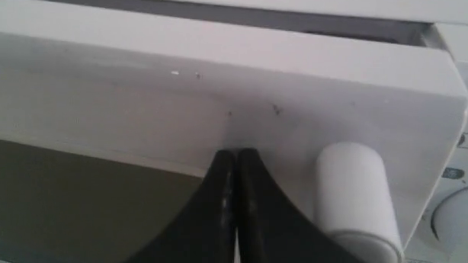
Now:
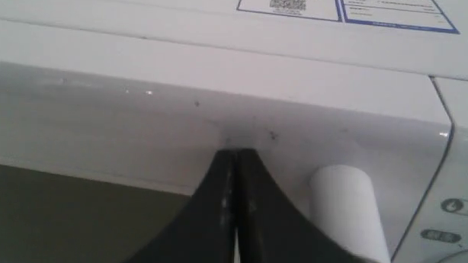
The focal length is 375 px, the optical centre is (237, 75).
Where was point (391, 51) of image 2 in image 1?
[398, 0]
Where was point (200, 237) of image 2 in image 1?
on the gripper
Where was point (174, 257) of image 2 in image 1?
on the gripper
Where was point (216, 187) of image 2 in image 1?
on the gripper
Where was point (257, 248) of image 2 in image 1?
on the gripper
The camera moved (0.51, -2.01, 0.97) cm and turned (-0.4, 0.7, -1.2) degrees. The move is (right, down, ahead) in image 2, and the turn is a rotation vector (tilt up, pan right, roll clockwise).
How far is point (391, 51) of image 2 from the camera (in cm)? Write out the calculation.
Match in image 1: (398, 0)
Lens distortion: small
Corrected for the turn = (398, 0) rotated by (0.4, -0.7, 1.2) degrees = (394, 1)
Parallax in y = 1 − 51 = -50 px
Pixels from centre = 1 − 75 = -74 px
Depth = (focal length × move down − pixels from centre × move ahead) / parallax = (375 × (-2.01) − (-74) × 0.97) / (-50) = (-753.75 − (-71.78)) / (-50) = -681.97 / (-50) = 13.6 cm
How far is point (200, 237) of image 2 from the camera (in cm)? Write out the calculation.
Match in image 1: it moves with the camera, so can't triangulate
Estimated depth ≈ 7.1 cm
